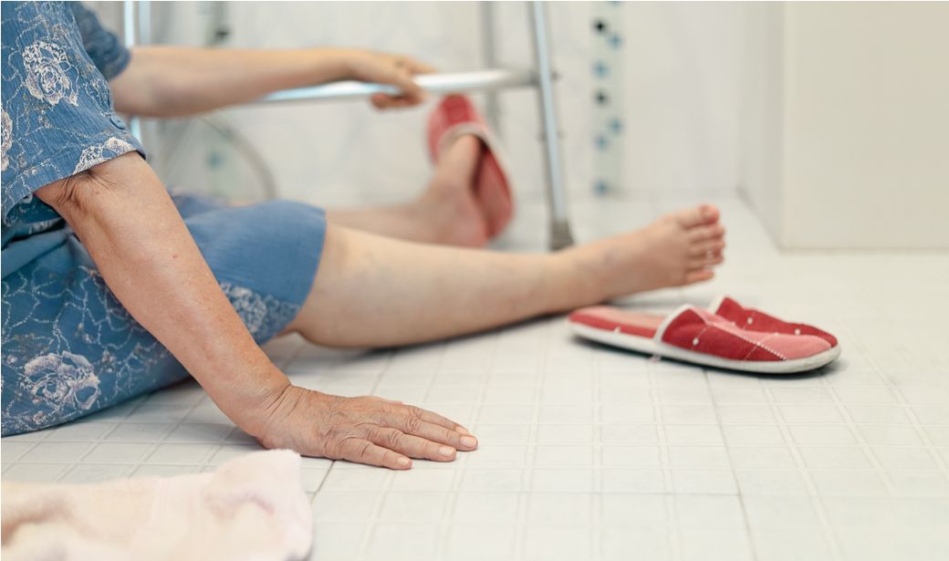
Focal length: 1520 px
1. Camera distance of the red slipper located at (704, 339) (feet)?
4.5 ft
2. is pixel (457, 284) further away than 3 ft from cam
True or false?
True
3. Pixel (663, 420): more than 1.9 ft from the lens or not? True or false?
True
